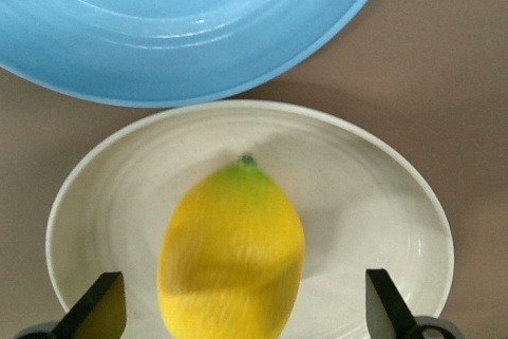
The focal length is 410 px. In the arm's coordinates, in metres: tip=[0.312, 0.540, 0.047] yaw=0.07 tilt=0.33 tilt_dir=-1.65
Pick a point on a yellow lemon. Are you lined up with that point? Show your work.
Yellow lemon: pixel (231, 264)
Going straight down, the gripper lands at: (247, 276)
Gap right in the picture ≈ -0.006 m
Gap up in the picture ≈ 0.006 m
Picture right, in the arm's axes = (cos(yaw), sin(yaw)) = (cos(0.07), sin(0.07)) = (0.998, 0.070)
Picture up, in the arm's axes = (-sin(yaw), cos(yaw)) = (-0.070, 0.998)
Move = gap right × picture right + gap up × picture up = -0.006 × (0.998, 0.070) + 0.006 × (-0.070, 0.998) = (-0.006, 0.006) m
Goal = tip + move = (0.312, 0.540) + (-0.006, 0.006) = (0.306, 0.546) m
Distance to move = √((-0.006)² + 0.006²) = 0.008 m
Lined up (within 0.02 m)? 0.008 < 0.02, so yes
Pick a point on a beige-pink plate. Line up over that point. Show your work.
Beige-pink plate: pixel (388, 201)
Going straight down, the gripper lands at: (247, 276)
Gap right in the picture ≈ 0.062 m
Gap up in the picture ≈ 0.012 m
Picture right, in the arm's axes = (cos(yaw), sin(yaw)) = (cos(0.07), sin(0.07)) = (0.998, 0.070)
Picture up, in the arm's axes = (-sin(yaw), cos(yaw)) = (-0.070, 0.998)
Move = gap right × picture right + gap up × picture up = 0.062 × (0.998, 0.070) + 0.012 × (-0.070, 0.998) = (0.061, 0.016) m
Goal = tip + move = (0.312, 0.540) + (0.061, 0.016) = (0.373, 0.556) m
Distance to move = √(0.061² + 0.016²) = 0.063 m
Lined up before the move (within 0.02 m)? 0.063 ≥ 0.02, so no
